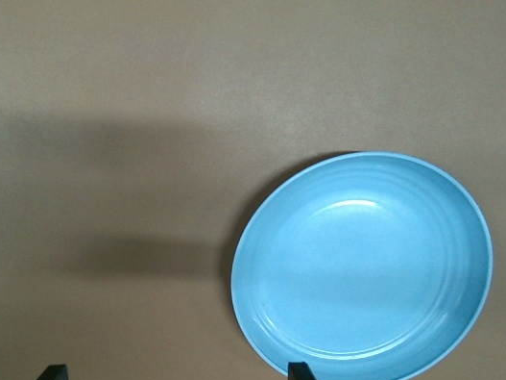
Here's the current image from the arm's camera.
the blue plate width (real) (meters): 0.197
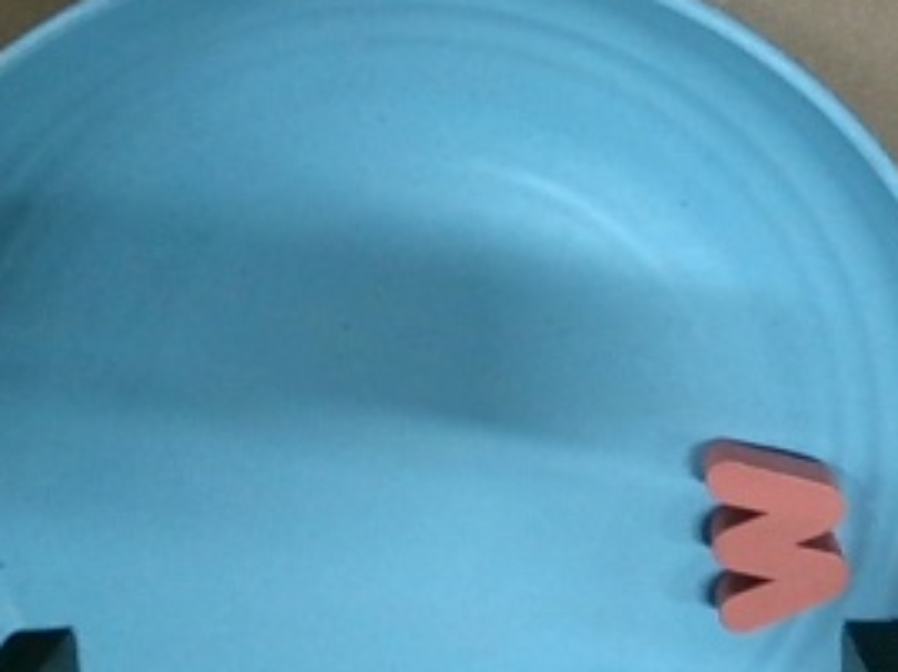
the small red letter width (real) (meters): 0.023
